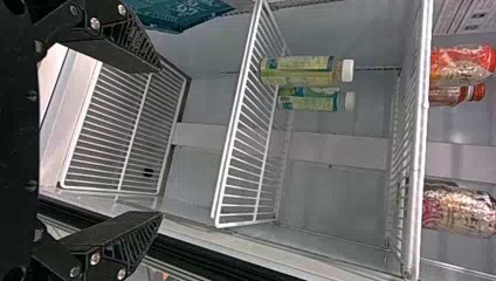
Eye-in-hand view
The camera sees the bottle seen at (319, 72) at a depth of 466 millimetres.
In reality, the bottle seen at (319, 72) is 54 millimetres wide.
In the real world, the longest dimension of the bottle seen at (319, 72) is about 176 millimetres.
